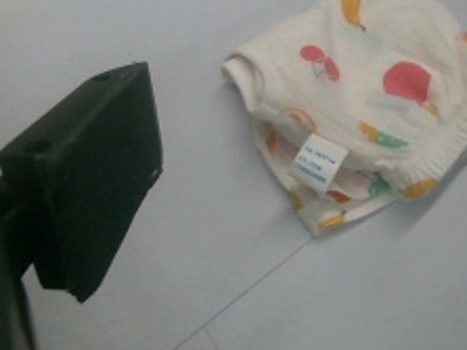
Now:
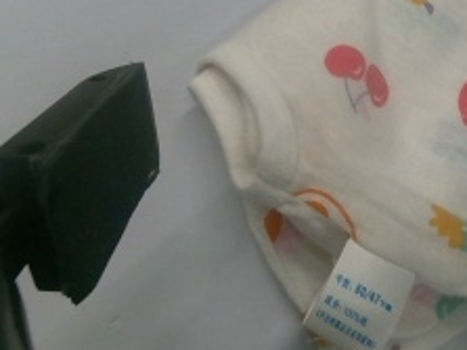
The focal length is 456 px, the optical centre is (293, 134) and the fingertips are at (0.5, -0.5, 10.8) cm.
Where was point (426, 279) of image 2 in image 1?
[355, 154]
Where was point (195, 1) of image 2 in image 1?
[225, 26]
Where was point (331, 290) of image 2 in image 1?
[302, 153]
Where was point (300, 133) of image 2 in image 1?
[287, 84]
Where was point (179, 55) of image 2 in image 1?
[217, 51]
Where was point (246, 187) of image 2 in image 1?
[254, 110]
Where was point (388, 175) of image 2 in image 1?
[338, 109]
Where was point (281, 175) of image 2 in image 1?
[275, 101]
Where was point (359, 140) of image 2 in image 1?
[320, 93]
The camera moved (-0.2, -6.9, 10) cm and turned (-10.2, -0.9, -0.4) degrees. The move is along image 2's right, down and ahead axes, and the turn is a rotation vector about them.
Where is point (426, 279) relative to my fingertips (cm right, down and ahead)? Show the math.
Same point in image 1: (355, 154)
Lens distortion: small
Corrected for the turn = (355, 154) rotated by (10.2, 0.9, 0.4) degrees = (363, 73)
Shift in y = 73 - 279 = -206 px
Pixels from centre = 73 - 134 = -61 px
Depth = (focal length * move down - pixels from centre * move ahead) / shift = (456 * (-6.9) - (-61) * 10) / (-206) = (-3146.4 - (-610)) / (-206) = -2536.4 / (-206) = 12.3 cm
Right of the camera = (x - centre x) * depth / focal length = (426 - 293) * 12.3 / 456 = 3.6 cm
Down from the camera = (y - centre y) * depth / focal length = (279 - 134) * 12.3 / 456 = 3.9 cm
Offset = (right, down, depth) - fingertips = (3.6, 3.9, 12.3) - (0.5, -0.5, 10.8) = (3.1, 4.4, 1.5) cm
Would the fingertips close on that exact spot? no
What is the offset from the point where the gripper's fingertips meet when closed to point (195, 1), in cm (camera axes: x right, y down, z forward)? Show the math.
Same point in image 1: (225, 26)
Lens distortion: small
Corrected for the turn = (225, 26) rotated by (10.2, 0.9, 0.4) degrees = (229, -65)
Shift in y = -65 - 1 = -66 px
Pixels from centre = -65 - 134 = -199 px
Depth = (focal length * move down - pixels from centre * move ahead) / shift = (456 * (-6.9) - (-199) * 10) / (-66) = (-3146.4 - (-1990)) / (-66) = -1156.4 / (-66) = 17.5 cm
Right of the camera = (x - centre x) * depth / focal length = (195 - 293) * 17.5 / 456 = -3.8 cm
Down from the camera = (y - centre y) * depth / focal length = (1 - 134) * 17.5 / 456 = -5.1 cm
Offset = (right, down, depth) - fingertips = (-3.8, -5.1, 17.5) - (0.5, -0.5, 10.8) = (-4.3, -4.6, 6.7) cm
Would the fingertips close on that exact spot? no
